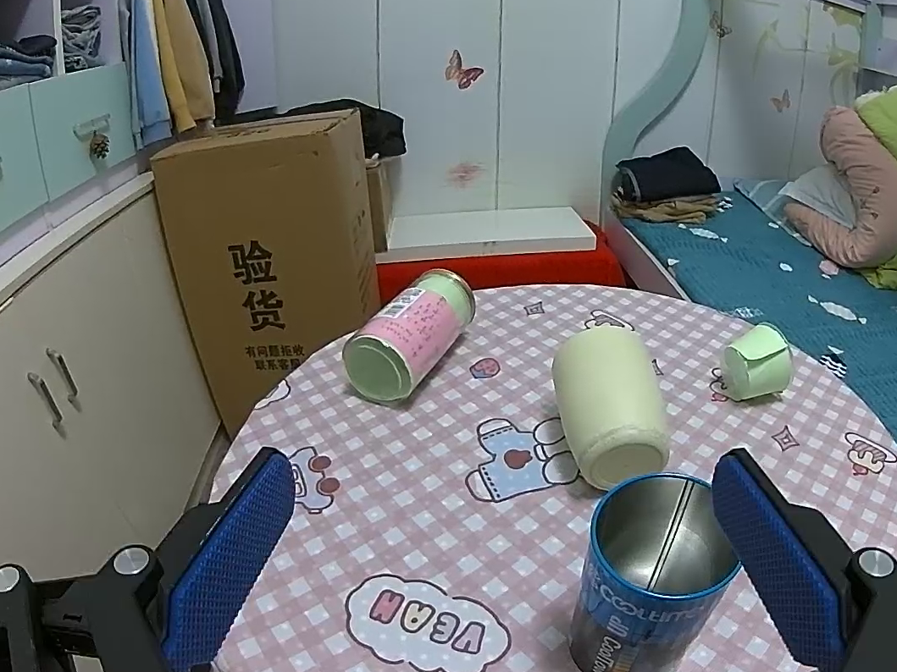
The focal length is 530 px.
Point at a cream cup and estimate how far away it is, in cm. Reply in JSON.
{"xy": [611, 405], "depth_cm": 33.3}
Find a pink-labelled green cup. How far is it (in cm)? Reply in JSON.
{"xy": [407, 338], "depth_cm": 42.2}
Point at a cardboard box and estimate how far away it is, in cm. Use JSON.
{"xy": [268, 257], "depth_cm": 106.9}
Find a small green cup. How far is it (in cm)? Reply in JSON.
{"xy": [759, 360], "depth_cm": 40.0}
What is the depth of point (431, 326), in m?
0.450
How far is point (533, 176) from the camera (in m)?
1.805
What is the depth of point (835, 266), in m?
1.352
